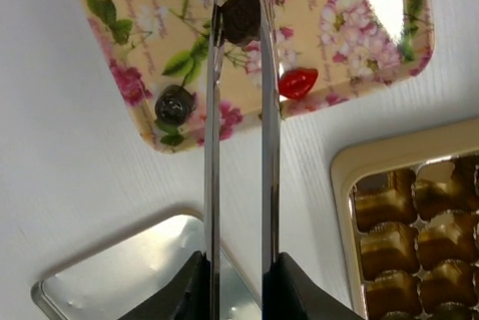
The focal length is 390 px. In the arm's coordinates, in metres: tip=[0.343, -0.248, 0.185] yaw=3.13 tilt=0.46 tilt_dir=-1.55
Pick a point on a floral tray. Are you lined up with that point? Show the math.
Floral tray: at (349, 66)
Spot straight below the gripper: (245, 148)
Error right in the picture ≈ 0.073 m
Error up in the picture ≈ 0.061 m
Picture right, in the arm's axes = (cos(yaw), sin(yaw)) = (cos(3.13), sin(3.13)) = (-1.000, 0.012)
Picture up, in the arm's axes = (-sin(yaw), cos(yaw)) = (-0.012, -1.000)
Move = error right * picture right + error up * picture up = 0.073 * (-1.000, 0.012) + 0.061 * (-0.012, -1.000) = (-0.074, -0.060) m
Target = tip + move = (0.343, -0.248) + (-0.074, -0.060) = (0.269, -0.308) m
Length of the move = sqrt((-0.074)^2 + (-0.060)^2) = 0.095 m
Lined up (within 0.02 m)? 0.095 >= 0.02, so no
